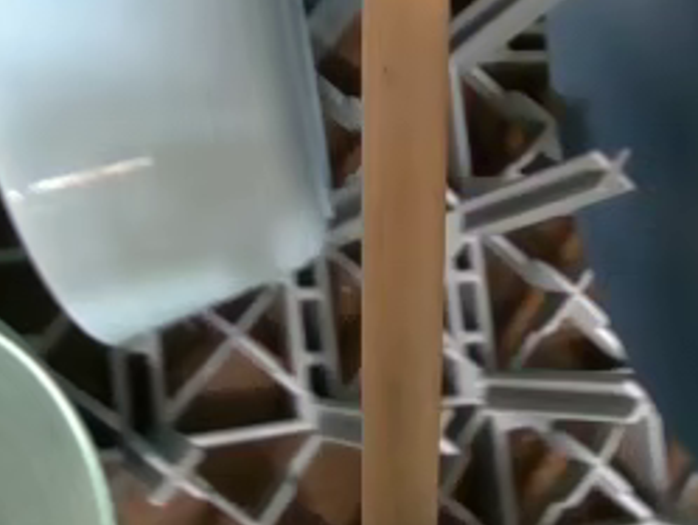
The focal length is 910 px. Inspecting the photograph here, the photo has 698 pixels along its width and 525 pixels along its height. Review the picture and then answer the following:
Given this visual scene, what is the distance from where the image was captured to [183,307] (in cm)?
18.2

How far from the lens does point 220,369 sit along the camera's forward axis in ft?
0.85

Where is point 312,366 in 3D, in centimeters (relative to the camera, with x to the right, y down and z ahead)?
(-1.0, 3.0, 26.3)

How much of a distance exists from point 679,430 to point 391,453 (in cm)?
12.9

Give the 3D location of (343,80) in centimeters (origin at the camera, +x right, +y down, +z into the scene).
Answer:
(-0.1, -5.4, 27.0)

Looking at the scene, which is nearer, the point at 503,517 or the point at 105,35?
the point at 105,35

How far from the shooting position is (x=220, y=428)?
0.26 m

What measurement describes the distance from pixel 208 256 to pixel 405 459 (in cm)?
9.4

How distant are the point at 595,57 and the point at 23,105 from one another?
147mm

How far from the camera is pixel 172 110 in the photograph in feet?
0.50

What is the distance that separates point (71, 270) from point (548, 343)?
172 mm

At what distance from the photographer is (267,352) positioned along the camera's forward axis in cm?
26.1

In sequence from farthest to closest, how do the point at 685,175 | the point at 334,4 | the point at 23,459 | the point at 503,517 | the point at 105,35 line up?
the point at 503,517, the point at 334,4, the point at 685,175, the point at 23,459, the point at 105,35

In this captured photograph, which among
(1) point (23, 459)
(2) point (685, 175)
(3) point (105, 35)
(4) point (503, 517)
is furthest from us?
(4) point (503, 517)

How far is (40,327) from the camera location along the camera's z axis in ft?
0.80

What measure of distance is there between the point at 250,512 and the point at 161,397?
0.04 meters

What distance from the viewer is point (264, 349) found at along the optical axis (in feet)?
0.85

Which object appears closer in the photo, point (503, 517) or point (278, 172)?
point (278, 172)

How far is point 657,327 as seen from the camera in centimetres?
21.3

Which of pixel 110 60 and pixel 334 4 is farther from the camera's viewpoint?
pixel 334 4

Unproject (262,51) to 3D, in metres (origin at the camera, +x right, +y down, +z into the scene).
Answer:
(-0.014, -0.035, 0.155)

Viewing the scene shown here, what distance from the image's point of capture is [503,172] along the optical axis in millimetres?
286

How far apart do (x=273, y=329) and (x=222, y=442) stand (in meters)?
0.03
